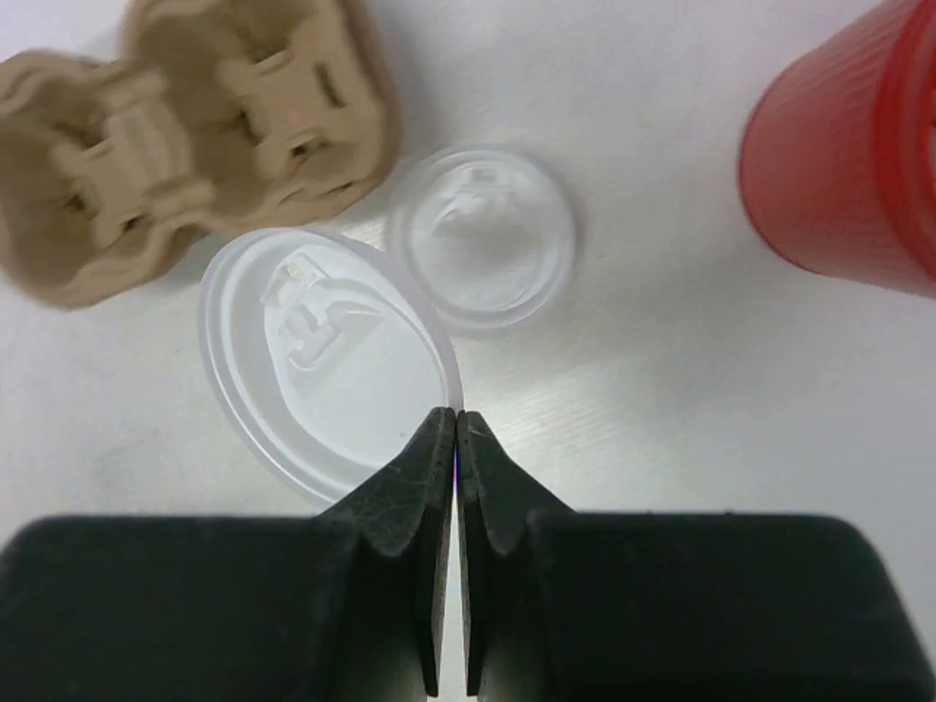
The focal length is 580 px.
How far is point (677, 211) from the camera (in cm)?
27.7
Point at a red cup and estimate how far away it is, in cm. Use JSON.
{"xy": [834, 171], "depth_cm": 16.8}
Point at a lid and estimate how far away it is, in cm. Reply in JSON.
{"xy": [483, 225], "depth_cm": 28.3}
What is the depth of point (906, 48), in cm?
13.1
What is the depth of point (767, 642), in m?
0.029
